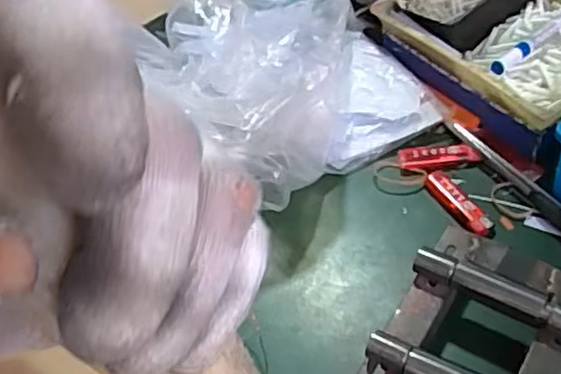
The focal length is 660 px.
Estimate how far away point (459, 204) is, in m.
0.596
